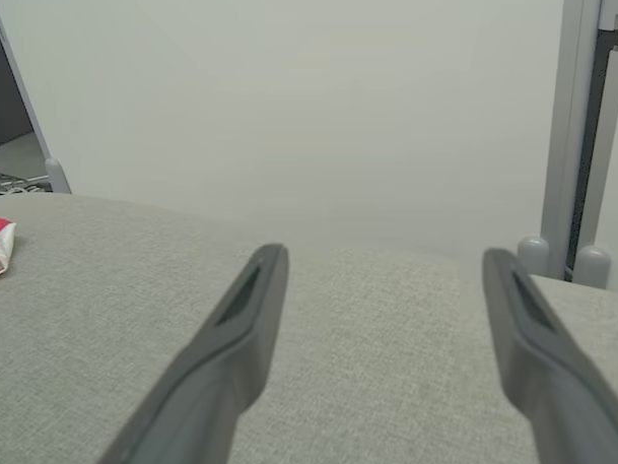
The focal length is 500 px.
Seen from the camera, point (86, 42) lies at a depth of 88.5 cm.
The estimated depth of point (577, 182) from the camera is 53.5 cm.
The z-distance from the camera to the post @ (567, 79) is 48.4 cm.
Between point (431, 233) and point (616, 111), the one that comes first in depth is point (616, 111).
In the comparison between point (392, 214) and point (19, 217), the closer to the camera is point (19, 217).
